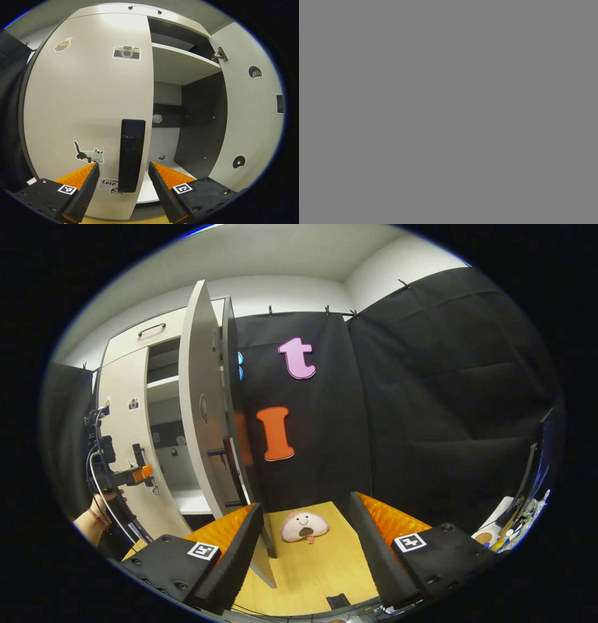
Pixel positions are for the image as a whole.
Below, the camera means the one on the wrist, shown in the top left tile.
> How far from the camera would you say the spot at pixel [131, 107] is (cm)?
9.4 cm.
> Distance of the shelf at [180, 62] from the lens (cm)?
10.4 cm.
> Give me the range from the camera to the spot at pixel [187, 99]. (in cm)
19.1 cm.
